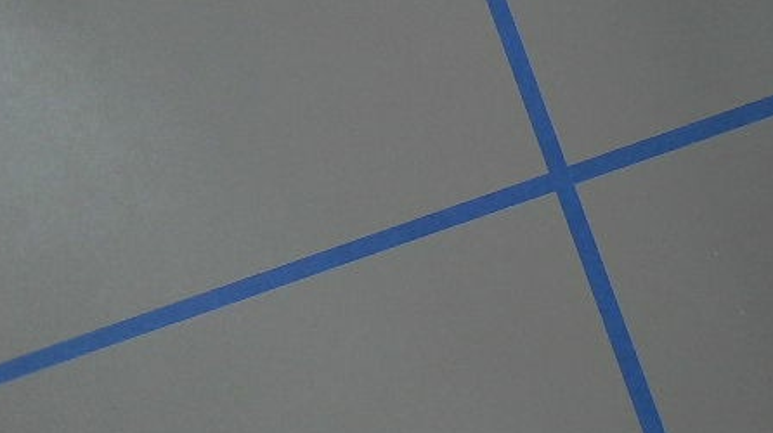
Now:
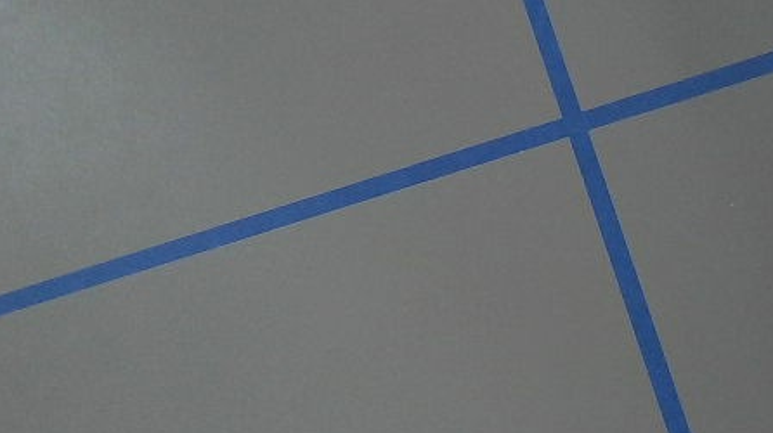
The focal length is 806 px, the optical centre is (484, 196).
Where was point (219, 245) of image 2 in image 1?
[219, 305]
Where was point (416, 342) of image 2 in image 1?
[413, 396]
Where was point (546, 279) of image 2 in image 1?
[538, 331]
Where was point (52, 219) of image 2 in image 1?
[57, 284]
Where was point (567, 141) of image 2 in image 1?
[554, 195]
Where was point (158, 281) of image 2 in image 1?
[160, 343]
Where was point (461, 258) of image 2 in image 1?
[454, 313]
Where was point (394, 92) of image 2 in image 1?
[385, 152]
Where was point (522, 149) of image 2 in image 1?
[511, 205]
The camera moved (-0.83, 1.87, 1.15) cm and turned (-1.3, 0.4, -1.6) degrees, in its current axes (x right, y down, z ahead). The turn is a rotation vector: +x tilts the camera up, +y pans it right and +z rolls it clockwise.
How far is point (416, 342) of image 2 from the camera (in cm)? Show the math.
In image 1: (413, 396)
Lens distortion: small
Corrected for the turn = (413, 396) rotated by (1.3, -0.4, 1.6) degrees = (402, 375)
Disparity in y = 375 - 342 = 33 px
Pixels from centre = 375 - 196 = 179 px
Depth = (focal length * move down - pixels from centre * move ahead) / disparity = (806 * 1.87 - 179 * 1.15) / 33 = (1507.22 - 205.85) / 33 = 1301.37 / 33 = 39.4 cm
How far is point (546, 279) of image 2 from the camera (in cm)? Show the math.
In image 1: (538, 331)
Lens distortion: small
Corrected for the turn = (538, 331) rotated by (1.3, -0.4, 1.6) degrees = (529, 314)
Disparity in y = 314 - 279 = 35 px
Pixels from centre = 314 - 196 = 118 px
Depth = (focal length * move down - pixels from centre * move ahead) / disparity = (806 * 1.87 - 118 * 1.15) / 35 = (1507.22 - 135.7) / 35 = 1371.52 / 35 = 39.2 cm
